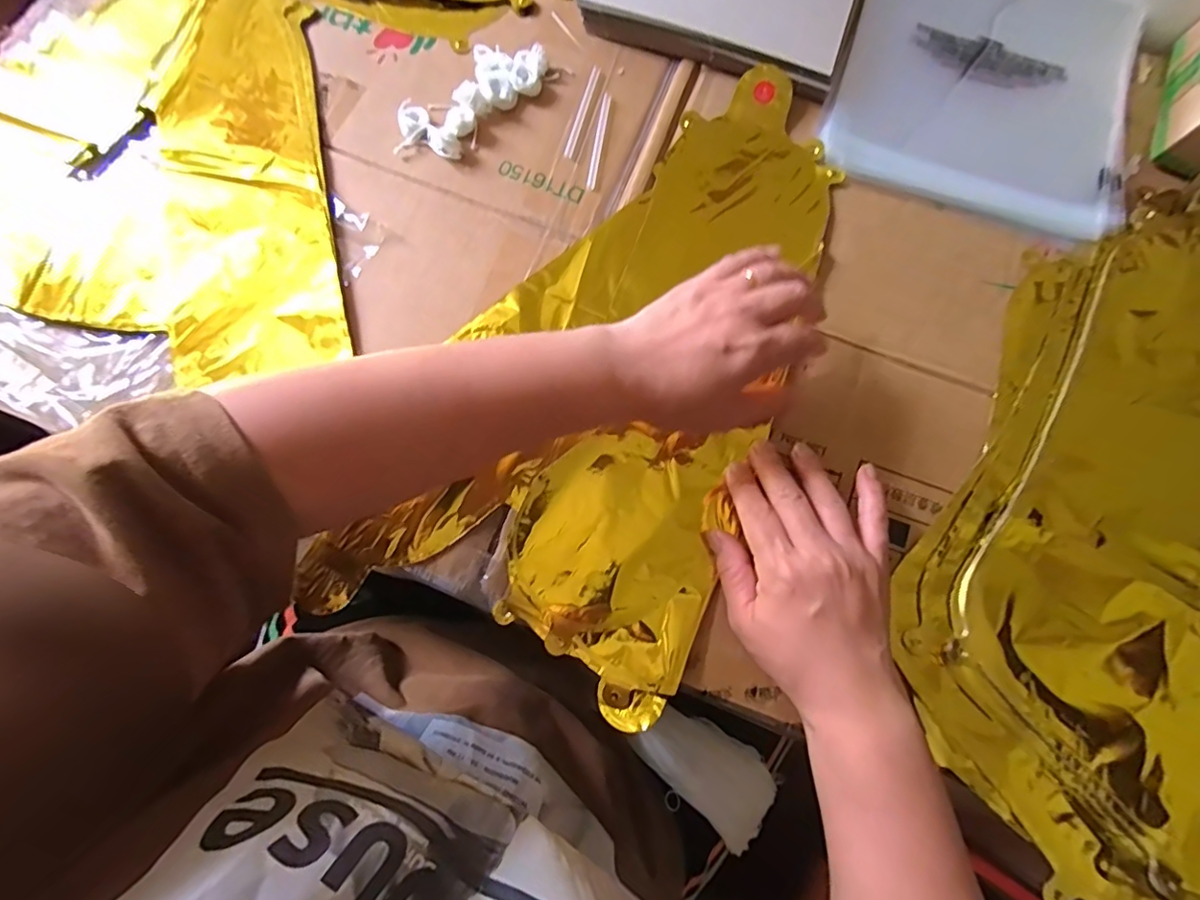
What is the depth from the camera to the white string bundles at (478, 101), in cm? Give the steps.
Edge pixels: (396, 154), (537, 42)
Real span parallel to the image plane ≈ 13.1 cm
Span in the image = √((537 − 396)² + (154 − 42)²) = 180 px
Focal length ≈ 550 px
Depth = focal length × real span ÷ span in the image = 550 × 13.1 ÷ 180 = 40.0 cm
